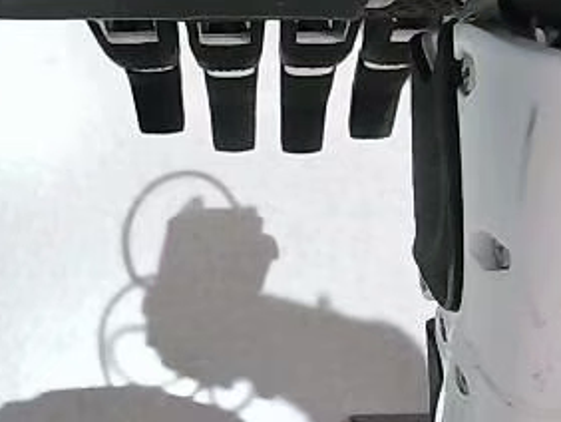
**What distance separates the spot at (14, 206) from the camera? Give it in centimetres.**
about 51.2 centimetres

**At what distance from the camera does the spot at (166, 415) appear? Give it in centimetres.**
about 50.0 centimetres

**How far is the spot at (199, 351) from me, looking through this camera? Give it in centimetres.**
about 51.2 centimetres

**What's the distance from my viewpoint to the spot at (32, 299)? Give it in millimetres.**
about 501 millimetres

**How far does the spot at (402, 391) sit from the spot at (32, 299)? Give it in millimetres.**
about 301 millimetres

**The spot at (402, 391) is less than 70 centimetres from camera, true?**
yep

